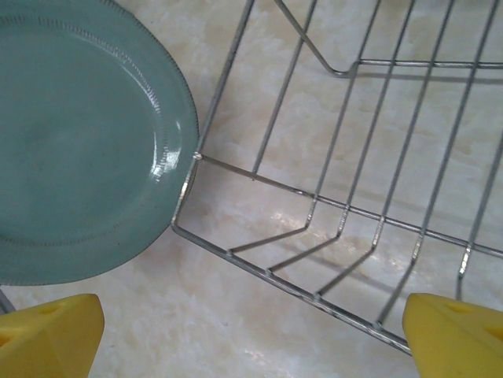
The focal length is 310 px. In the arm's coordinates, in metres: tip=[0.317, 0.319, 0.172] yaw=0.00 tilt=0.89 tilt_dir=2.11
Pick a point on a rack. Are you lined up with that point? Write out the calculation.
Rack: at (350, 269)
Where the gripper would land, going straight down: (312, 300)
Gap right in the picture: about -0.011 m (measured parallel to the ground, though from here the point appears right of the landing spot)
Gap up in the picture: about 0.016 m
Picture right, in the arm's axes = (cos(yaw), sin(yaw)) = (cos(0.00), sin(0.00)) = (1.000, 0.000)
Picture up, in the arm's axes = (-sin(yaw), cos(yaw)) = (0.000, 1.000)
Move = gap right * picture right + gap up * picture up = -0.011 * (1.000, 0.000) + 0.016 * (0.000, 1.000) = (-0.011, 0.016) m
Target = tip + move = (0.317, 0.319) + (-0.011, 0.016) = (0.306, 0.335) m
Length of the move = sqrt((-0.011)^2 + 0.016^2) = 0.019 m
Lined up (within 0.02 m)? 0.019 < 0.02, so yes
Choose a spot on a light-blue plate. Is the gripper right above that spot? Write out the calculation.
Light-blue plate: at (98, 118)
Where the gripper would land, going straight down: (312, 300)
Gap right in the picture: about -0.175 m
Gap up in the picture: about 0.138 m
Picture right, in the arm's axes = (cos(yaw), sin(yaw)) = (cos(0.00), sin(0.00)) = (1.000, 0.000)
Picture up, in the arm's axes = (-sin(yaw), cos(yaw)) = (0.000, 1.000)
Move = gap right * picture right + gap up * picture up = -0.175 * (1.000, 0.000) + 0.138 * (0.000, 1.000) = (-0.175, 0.138) m
Target = tip + move = (0.317, 0.319) + (-0.175, 0.138) = (0.142, 0.457) m
Length of the move = sqrt((-0.175)^2 + 0.138^2) = 0.223 m
Lined up (within 0.02 m)? 0.223 >= 0.02, so no
